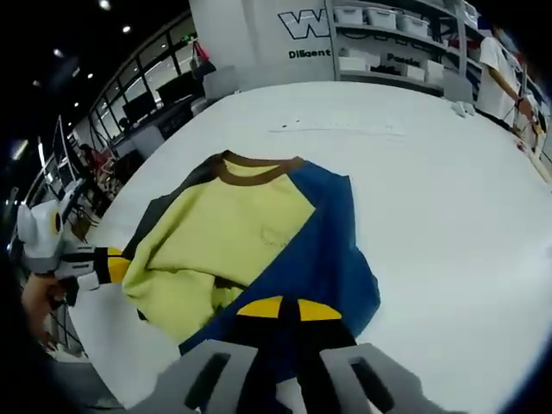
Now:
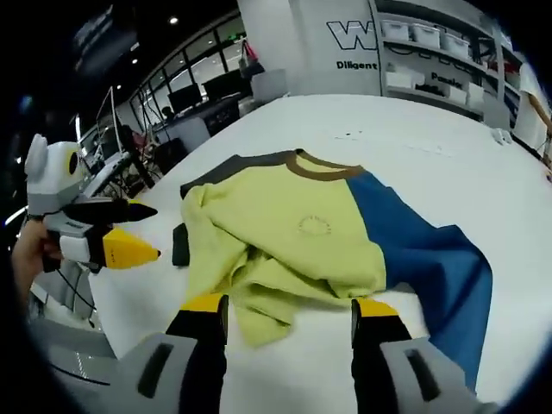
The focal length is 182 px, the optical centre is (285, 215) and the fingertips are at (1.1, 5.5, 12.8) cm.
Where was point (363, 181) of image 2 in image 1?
[306, 173]
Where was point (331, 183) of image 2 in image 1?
[269, 184]
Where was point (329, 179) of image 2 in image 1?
[267, 181]
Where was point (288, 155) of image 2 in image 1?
[217, 164]
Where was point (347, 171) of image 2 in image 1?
[281, 166]
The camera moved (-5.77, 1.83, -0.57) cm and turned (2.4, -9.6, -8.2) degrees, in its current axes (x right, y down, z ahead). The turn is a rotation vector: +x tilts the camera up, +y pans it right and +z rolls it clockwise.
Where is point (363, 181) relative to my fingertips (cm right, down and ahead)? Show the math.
In image 1: (306, 173)
Lens distortion: too large to triangulate
Depth by eye ≈ 24.2 cm
Right of the camera ≈ 11.2 cm
Down from the camera ≈ -4.9 cm
From the fingertips = (right, down, depth) - fingertips = (11.2, -4.9, 24.2) - (1.1, 5.5, 12.8) = (10.1, -10.4, 11.4) cm
Between the fingers? no
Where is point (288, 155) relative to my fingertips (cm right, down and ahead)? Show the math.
In image 1: (217, 164)
Lens distortion: too large to triangulate
Depth by eye ≈ 33.4 cm
Right of the camera ≈ 0.5 cm
Down from the camera ≈ -11.5 cm
From the fingertips = (right, down, depth) - fingertips = (0.5, -11.5, 33.4) - (1.1, 5.5, 12.8) = (-0.6, -17.0, 20.6) cm
Between the fingers? no
